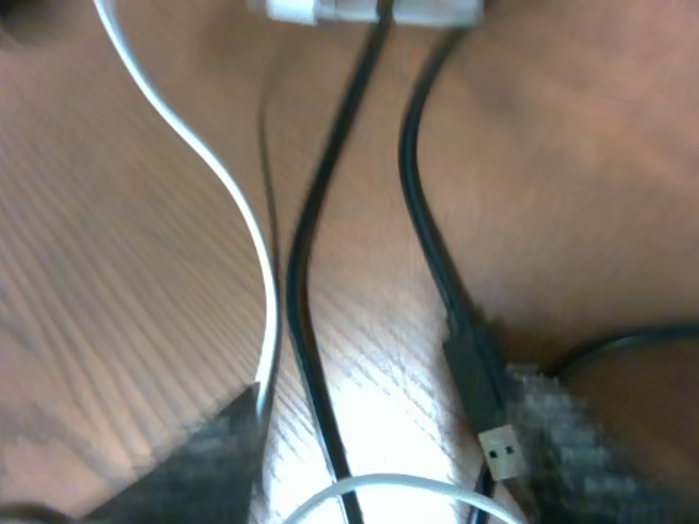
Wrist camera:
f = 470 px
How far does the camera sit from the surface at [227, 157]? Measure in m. 0.19 metres, roughly.
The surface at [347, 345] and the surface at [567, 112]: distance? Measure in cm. Around 10 centimetres, point to point.
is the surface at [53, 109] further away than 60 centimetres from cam Nope.
